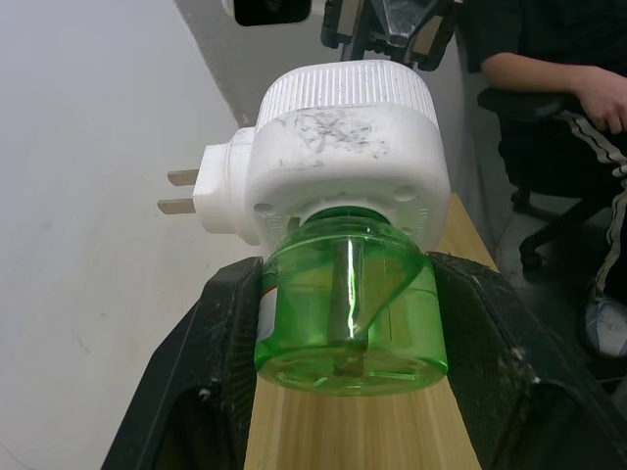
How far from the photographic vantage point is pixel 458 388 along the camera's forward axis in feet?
0.256

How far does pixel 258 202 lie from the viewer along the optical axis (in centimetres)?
9.1

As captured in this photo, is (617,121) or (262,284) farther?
(617,121)

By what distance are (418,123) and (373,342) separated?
2.05 inches

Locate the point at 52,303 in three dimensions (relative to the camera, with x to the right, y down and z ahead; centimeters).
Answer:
(-17.5, 4.6, 25.5)

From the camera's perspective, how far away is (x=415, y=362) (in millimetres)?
72

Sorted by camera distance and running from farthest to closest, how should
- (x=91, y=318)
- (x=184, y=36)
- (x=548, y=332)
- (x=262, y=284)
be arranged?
(x=184, y=36) → (x=91, y=318) → (x=262, y=284) → (x=548, y=332)

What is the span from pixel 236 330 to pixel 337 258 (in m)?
0.023

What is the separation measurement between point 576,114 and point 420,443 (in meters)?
0.867

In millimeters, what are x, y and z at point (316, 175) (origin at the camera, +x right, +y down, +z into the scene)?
(1, -13, 84)

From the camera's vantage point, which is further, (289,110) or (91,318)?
(91,318)

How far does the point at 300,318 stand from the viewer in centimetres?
7.2

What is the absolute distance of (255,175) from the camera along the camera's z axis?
8.9 cm

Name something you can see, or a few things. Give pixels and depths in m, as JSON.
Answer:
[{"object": "seated person", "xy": [559, 88], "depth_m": 0.825}]

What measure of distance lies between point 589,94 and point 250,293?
96.7 cm

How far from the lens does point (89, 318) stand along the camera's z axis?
279 millimetres

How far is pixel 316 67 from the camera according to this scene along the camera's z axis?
101 millimetres

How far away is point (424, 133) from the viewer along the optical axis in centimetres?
8.9
